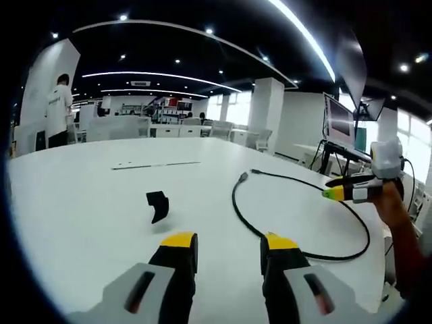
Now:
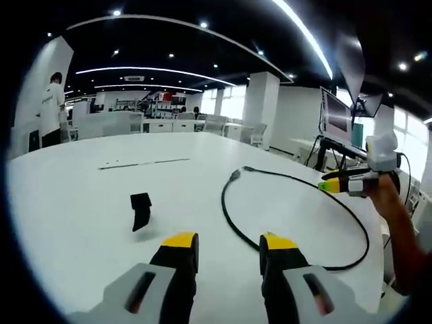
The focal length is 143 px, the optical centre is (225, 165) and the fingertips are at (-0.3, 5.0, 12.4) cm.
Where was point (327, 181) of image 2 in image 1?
[332, 189]
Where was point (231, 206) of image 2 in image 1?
[242, 205]
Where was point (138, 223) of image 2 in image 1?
[158, 216]
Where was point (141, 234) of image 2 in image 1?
[160, 226]
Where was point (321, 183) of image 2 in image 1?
[326, 190]
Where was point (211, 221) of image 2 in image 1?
[221, 219]
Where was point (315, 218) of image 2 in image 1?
[319, 217]
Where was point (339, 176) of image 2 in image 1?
[344, 184]
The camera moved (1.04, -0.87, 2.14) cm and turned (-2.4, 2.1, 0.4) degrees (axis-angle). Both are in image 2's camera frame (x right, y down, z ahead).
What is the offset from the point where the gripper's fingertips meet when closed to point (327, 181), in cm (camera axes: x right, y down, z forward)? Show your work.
Same point in image 1: (332, 189)
Lens distortion: too large to triangulate
Depth by eye: about 22.1 cm
Right of the camera: about 19.6 cm
Down from the camera: about 3.1 cm
Offset = (right, down, depth) - fingertips = (19.6, 3.1, 22.1) - (-0.3, 5.0, 12.4) = (19.9, -1.9, 9.7) cm
Between the fingers? no
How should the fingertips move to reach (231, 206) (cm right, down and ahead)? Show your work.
Same point in image 1: (242, 205)
Lens distortion: small
With the camera's turn undone = (242, 205) rotated by (2.4, -2.1, -0.4) degrees = (237, 198)
Parallax in y = 198 - 206 = -8 px, too small to triangulate
Depth by eye: about 23.4 cm
Right of the camera: about 1.0 cm
Down from the camera: about 6.9 cm
Offset = (right, down, depth) - fingertips = (1.0, 6.9, 23.4) - (-0.3, 5.0, 12.4) = (1.3, 1.9, 11.0) cm
Between the fingers? no
